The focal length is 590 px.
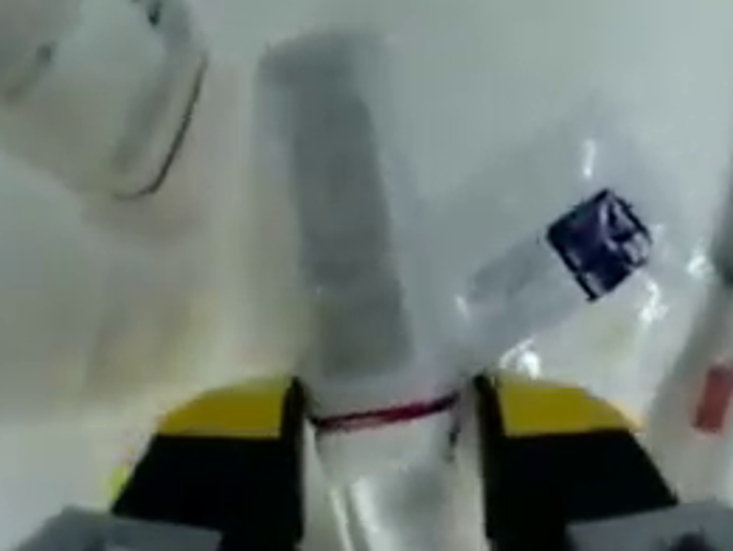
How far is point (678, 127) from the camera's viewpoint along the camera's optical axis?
13.6 cm

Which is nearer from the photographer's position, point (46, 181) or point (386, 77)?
point (386, 77)

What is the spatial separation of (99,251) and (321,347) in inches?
3.09

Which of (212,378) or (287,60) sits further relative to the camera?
(212,378)

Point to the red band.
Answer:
(386,414)

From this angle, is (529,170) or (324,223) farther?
(529,170)

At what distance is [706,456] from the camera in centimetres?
11.0

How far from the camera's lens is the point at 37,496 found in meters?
0.14

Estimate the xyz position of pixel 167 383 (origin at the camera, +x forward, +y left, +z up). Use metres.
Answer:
(0.143, 0.050, -0.029)

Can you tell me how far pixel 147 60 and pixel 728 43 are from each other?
0.15 metres

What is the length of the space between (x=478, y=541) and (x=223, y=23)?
0.15 m

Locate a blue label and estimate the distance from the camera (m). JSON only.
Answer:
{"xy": [560, 243], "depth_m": 0.136}

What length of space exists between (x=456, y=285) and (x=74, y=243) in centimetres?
10.3

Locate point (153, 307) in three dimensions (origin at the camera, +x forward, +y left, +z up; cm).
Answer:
(14.6, 5.4, -1.0)

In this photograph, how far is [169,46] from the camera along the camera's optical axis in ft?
0.32

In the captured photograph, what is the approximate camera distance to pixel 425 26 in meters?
0.15

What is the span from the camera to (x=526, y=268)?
5.36 inches

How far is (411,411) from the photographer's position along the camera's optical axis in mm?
106

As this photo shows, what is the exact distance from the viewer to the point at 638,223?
13.4 centimetres
